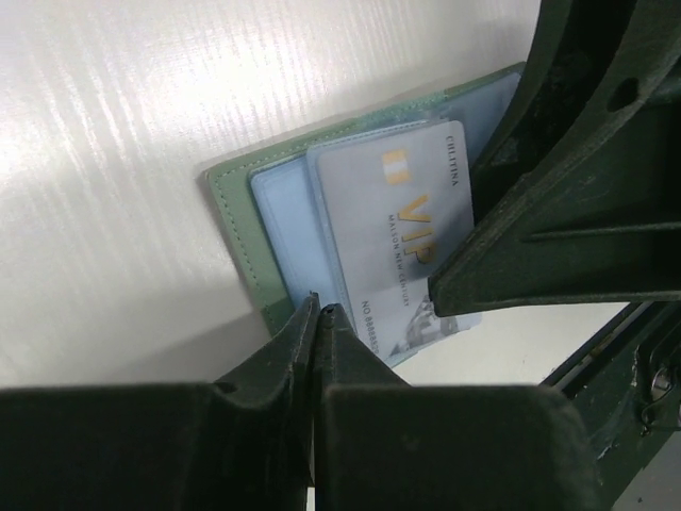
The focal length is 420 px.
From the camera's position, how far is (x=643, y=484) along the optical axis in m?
0.354

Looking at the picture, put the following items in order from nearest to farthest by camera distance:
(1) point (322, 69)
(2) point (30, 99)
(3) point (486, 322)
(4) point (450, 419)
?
(4) point (450, 419) → (2) point (30, 99) → (1) point (322, 69) → (3) point (486, 322)

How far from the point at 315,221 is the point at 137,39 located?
76 millimetres

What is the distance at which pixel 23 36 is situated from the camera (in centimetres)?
10.7

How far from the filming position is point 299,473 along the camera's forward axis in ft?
0.247

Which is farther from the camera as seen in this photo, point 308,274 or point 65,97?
point 308,274

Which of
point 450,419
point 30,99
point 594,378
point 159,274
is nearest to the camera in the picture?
point 450,419

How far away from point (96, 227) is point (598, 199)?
151mm

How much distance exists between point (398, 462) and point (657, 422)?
42.3 centimetres

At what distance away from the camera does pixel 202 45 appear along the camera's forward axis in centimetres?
12.9

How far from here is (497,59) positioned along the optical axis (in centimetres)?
19.8

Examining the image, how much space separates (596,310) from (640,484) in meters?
0.192

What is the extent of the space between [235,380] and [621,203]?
0.124 meters

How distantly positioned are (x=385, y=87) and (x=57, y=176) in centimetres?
11.9

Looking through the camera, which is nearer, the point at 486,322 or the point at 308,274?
the point at 308,274

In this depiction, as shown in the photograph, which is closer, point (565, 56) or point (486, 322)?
point (565, 56)

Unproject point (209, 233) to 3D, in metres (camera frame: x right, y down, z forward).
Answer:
(-0.044, -0.009, 0.138)

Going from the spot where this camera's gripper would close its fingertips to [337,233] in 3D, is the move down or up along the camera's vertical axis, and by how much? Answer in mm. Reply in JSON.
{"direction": "up", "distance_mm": 28}

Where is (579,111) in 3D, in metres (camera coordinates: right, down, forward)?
(0.085, -0.054, 0.149)

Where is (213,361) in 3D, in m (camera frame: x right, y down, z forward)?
(-0.045, 0.035, 0.144)

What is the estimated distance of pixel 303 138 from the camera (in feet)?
0.486

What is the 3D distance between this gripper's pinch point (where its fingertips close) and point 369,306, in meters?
0.019

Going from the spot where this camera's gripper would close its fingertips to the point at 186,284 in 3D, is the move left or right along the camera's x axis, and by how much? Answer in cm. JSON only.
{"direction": "left", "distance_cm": 4.5}

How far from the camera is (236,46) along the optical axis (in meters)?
0.135

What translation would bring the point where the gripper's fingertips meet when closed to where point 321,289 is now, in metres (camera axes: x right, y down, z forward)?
(-0.001, -0.008, 0.002)

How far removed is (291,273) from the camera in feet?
0.477

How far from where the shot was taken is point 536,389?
0.111ft
